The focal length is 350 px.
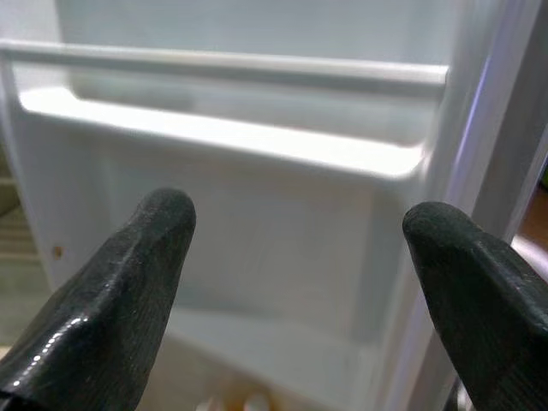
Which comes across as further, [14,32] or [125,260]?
[14,32]

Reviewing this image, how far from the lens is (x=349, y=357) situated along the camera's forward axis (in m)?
0.30

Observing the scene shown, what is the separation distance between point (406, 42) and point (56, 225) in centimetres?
35.6

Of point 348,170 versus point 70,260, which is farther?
point 70,260

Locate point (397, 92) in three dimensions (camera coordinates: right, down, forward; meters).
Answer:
(0.058, -0.051, 0.161)

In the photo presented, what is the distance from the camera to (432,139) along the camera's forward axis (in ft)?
0.51

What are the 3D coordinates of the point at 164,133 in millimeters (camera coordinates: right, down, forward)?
(-71, -45, 225)

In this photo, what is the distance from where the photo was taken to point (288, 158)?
19.9cm

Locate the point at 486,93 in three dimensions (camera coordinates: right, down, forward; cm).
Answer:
(8.4, -4.2, 13.5)

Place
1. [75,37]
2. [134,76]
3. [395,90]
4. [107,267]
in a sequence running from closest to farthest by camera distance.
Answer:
[107,267]
[395,90]
[134,76]
[75,37]

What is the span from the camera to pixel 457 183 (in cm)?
15.6

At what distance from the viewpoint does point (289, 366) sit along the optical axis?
30.6cm

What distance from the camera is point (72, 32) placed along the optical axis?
12.21 inches

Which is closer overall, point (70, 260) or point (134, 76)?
point (134, 76)

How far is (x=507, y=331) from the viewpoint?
0.205 feet

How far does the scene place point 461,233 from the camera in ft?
0.26

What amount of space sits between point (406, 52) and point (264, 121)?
0.09 meters

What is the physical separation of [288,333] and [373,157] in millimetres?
216

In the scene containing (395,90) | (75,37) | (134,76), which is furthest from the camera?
(75,37)

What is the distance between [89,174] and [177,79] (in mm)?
203

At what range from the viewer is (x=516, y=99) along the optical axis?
136mm

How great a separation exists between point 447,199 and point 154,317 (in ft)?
0.46

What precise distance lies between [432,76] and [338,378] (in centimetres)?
24.8
